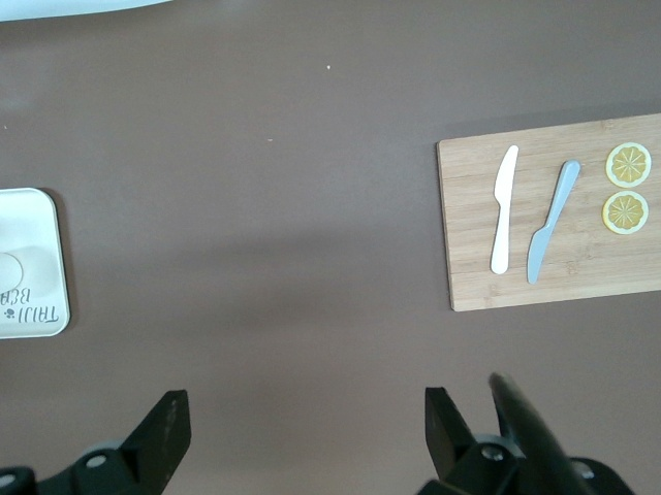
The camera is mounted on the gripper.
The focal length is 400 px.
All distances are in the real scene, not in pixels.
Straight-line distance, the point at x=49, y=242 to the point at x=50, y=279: 5.6 cm.
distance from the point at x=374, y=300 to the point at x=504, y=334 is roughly 19.4 cm
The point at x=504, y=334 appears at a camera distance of 57.4 cm.
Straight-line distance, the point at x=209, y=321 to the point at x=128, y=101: 33.4 cm.
